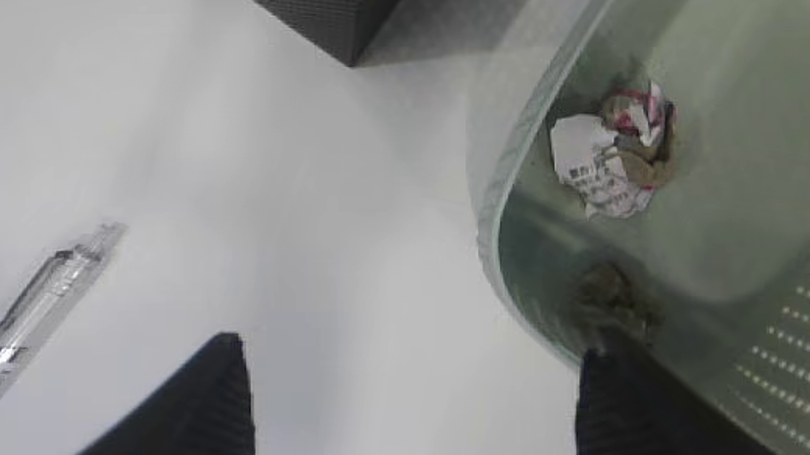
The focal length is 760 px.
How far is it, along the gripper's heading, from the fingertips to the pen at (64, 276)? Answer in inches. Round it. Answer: Roughly 6 in ahead of the tips.
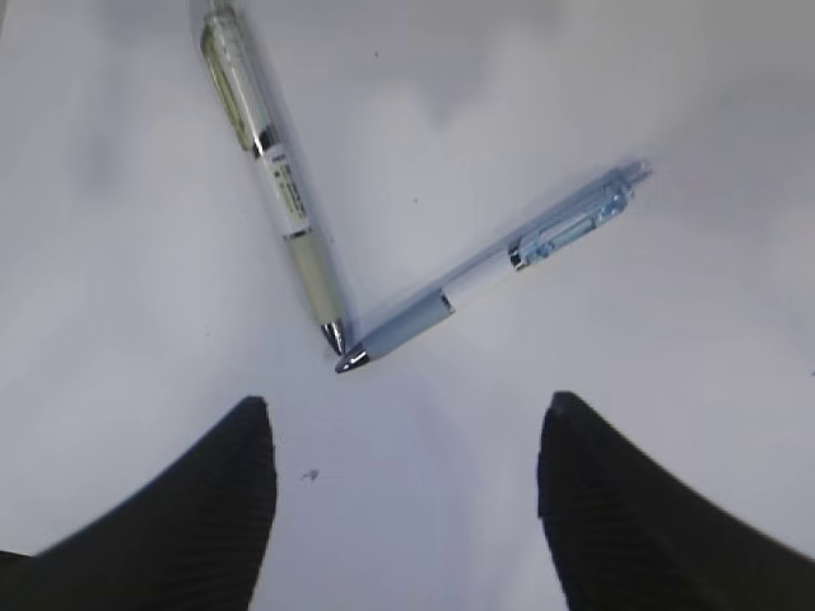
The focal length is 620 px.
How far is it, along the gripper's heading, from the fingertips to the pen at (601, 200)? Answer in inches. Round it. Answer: Roughly 5 in ahead of the tips.
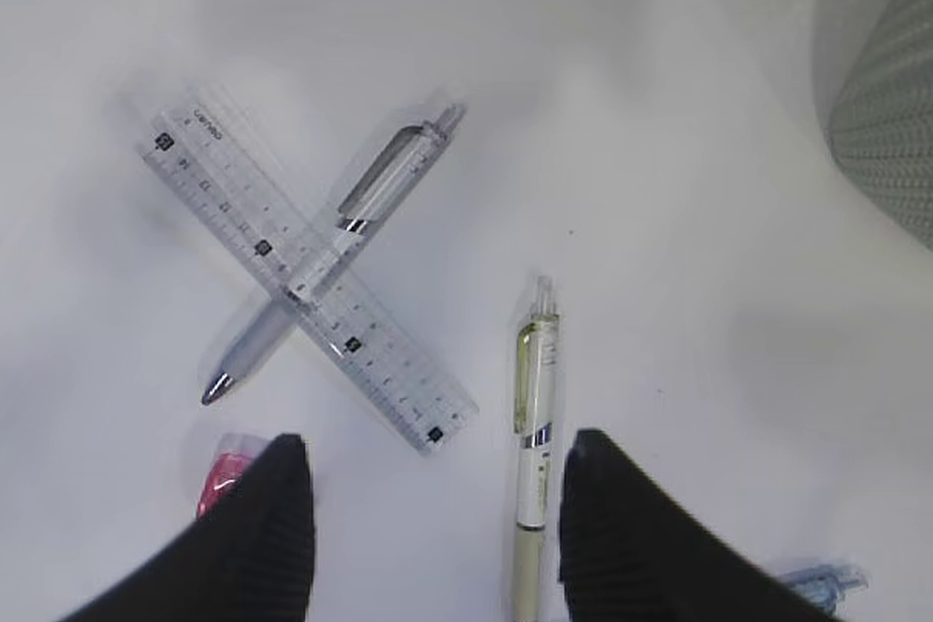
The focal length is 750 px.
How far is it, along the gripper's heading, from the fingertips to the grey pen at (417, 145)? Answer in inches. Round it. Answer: Roughly 7 in ahead of the tips.
